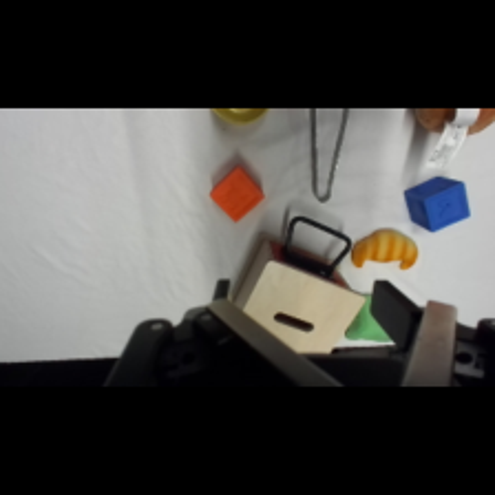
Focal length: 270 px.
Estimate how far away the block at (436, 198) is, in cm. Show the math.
Actual size ≈ 6.6 cm
Endpoints: (430, 182), (447, 223)
Size in the image = √((447 − 430)² + (223 − 182)²) = 44 px
Distance = focal length × actual size ÷ size in the image = 270 × 6.6 ÷ 44 = 40.5 cm
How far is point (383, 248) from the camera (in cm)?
44.3
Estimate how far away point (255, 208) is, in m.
0.436
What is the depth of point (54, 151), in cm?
39.5
